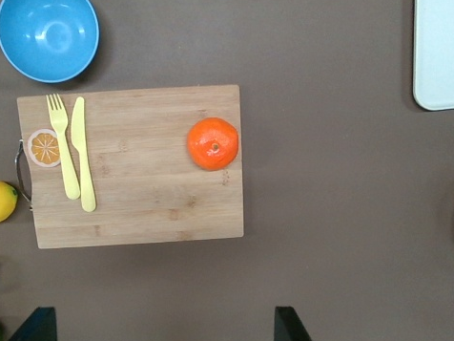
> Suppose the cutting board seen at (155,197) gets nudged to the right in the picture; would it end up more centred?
yes
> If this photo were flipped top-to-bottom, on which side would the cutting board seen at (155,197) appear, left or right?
left
